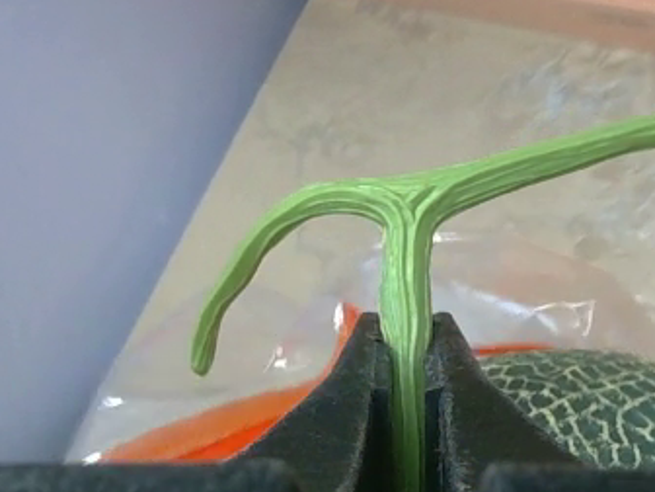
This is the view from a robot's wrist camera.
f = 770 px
nearer to lens (the surface at (283, 221) / the surface at (615, 6)):
the surface at (283, 221)
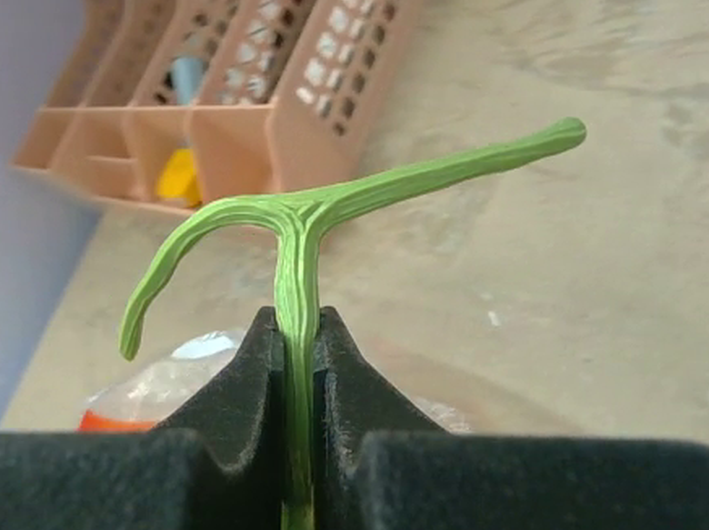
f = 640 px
nearer to lens (the surface at (552, 140) / the surface at (328, 33)):
the surface at (552, 140)
